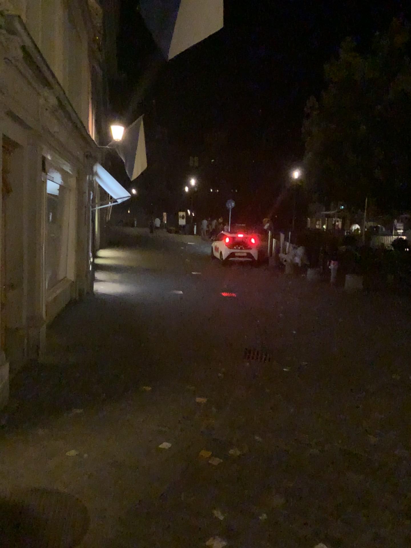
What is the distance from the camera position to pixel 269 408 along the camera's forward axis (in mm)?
4168

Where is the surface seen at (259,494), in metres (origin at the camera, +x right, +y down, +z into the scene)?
(0.33, 1.37, 2.77)

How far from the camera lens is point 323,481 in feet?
9.63

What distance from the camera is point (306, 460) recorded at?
321 cm

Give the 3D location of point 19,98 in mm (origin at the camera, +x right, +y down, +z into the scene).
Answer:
(-1705, -1559, 4199)

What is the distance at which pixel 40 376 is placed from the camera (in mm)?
4688

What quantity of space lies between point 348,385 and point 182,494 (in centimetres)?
274

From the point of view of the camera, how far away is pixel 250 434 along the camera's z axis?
11.8 ft

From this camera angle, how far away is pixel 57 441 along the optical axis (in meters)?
3.31

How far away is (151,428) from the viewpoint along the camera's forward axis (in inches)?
143

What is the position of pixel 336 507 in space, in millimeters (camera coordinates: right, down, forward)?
(770, 1402, 2674)

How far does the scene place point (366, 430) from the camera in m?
3.76

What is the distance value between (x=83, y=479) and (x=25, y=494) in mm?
340

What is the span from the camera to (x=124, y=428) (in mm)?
3592
